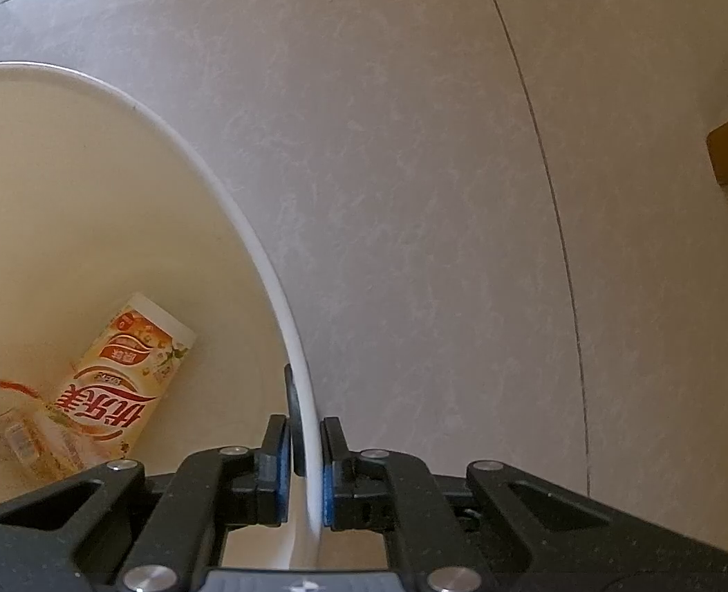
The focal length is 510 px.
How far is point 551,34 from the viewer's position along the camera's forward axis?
48.5cm

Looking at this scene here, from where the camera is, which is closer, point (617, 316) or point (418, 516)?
point (418, 516)

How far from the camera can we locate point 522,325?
0.442m

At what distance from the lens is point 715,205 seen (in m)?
0.482

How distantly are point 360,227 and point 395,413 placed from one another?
0.159 meters

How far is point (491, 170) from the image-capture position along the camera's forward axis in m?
0.457

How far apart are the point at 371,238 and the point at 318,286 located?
0.201 ft

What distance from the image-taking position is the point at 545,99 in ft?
1.551

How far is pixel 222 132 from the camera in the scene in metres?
0.438

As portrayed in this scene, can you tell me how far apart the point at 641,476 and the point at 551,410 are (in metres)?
0.133

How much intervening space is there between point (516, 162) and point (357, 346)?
0.226 metres

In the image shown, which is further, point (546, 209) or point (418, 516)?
point (546, 209)

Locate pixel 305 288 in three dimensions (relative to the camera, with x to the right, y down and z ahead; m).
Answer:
(-0.049, -0.007, 0.428)

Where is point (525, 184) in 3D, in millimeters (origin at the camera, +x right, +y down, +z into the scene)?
(151, -103, 458)

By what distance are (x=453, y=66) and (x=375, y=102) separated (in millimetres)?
92

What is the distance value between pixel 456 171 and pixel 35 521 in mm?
439

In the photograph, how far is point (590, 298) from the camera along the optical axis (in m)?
0.452

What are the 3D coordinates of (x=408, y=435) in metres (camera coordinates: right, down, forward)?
(0.038, 0.116, 0.422)

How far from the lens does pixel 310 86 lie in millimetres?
451

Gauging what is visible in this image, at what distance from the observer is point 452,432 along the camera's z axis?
426mm
